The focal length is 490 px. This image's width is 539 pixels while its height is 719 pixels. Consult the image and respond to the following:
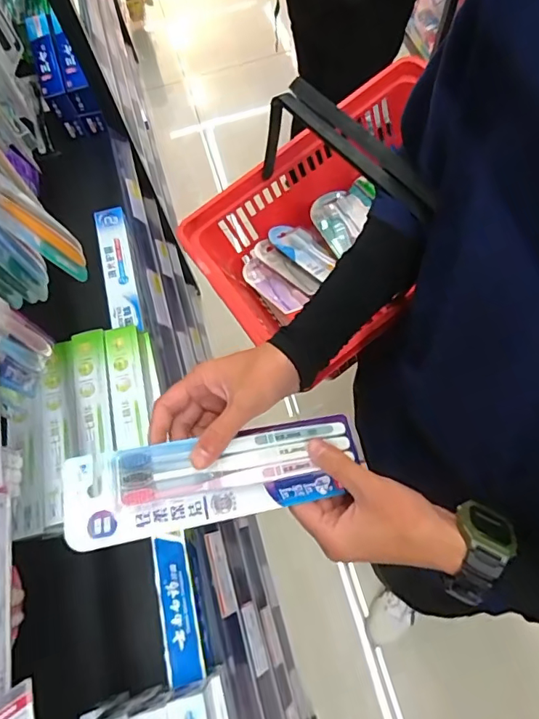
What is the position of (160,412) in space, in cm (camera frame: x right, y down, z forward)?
(-8.9, 4.0, 41.5)

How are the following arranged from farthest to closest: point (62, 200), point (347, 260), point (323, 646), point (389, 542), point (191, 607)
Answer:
point (323, 646) → point (62, 200) → point (191, 607) → point (347, 260) → point (389, 542)

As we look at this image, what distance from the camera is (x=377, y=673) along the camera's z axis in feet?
4.26

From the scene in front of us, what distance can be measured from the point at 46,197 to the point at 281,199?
49.8 cm

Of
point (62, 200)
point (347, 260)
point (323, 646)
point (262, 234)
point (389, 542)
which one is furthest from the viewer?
point (323, 646)

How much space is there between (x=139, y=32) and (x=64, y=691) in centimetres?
222.1

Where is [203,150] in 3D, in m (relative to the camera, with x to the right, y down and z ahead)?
(-0.284, -0.898, 1.972)

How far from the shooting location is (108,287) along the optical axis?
2.442ft

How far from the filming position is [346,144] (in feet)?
1.55

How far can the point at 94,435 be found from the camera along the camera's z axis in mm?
623

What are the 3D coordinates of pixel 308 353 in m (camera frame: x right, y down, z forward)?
(0.033, -0.009, 0.418)

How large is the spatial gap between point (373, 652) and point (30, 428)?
1.06 m

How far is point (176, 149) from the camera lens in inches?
74.59

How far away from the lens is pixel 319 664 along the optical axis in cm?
136.8

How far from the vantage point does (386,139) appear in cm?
70.9

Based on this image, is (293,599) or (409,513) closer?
(409,513)

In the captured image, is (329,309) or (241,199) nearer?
(329,309)

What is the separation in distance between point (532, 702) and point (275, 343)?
4.629ft

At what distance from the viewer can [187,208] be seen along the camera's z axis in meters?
2.04

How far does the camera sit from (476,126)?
274 mm

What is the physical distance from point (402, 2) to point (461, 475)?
38.81 inches

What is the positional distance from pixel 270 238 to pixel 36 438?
1.358 ft

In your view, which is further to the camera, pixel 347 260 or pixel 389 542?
pixel 347 260
